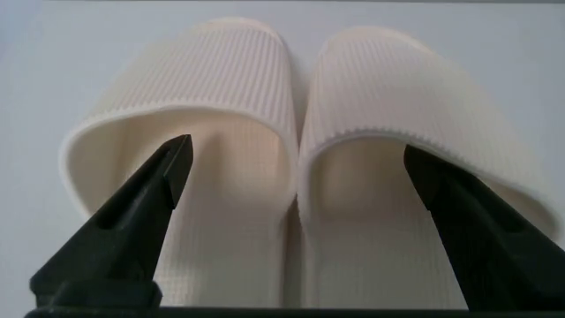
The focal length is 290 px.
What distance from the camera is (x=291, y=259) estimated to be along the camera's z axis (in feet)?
0.45

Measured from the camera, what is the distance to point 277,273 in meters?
0.13

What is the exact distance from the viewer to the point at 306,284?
13.0cm

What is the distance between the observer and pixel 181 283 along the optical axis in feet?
0.42

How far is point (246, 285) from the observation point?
130 millimetres

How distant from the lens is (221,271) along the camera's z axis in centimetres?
13.2

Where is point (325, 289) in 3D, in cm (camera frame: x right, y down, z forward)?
(2.0, 5.9, 12.9)

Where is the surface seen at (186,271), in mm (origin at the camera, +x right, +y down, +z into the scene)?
(-43, 51, 130)

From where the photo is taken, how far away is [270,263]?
133 millimetres

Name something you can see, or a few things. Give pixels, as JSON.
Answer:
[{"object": "cream slippers", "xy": [264, 115]}]

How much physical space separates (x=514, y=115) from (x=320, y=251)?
127mm

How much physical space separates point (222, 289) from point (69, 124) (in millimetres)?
121

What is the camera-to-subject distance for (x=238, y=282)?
0.13 meters
